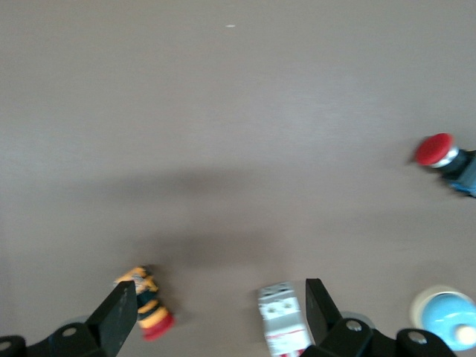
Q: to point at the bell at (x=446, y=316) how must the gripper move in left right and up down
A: 23.0 cm to the right and 10.0 cm down to line up with the bell at (x=446, y=316).
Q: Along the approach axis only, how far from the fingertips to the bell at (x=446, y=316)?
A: 12.4 cm forward.
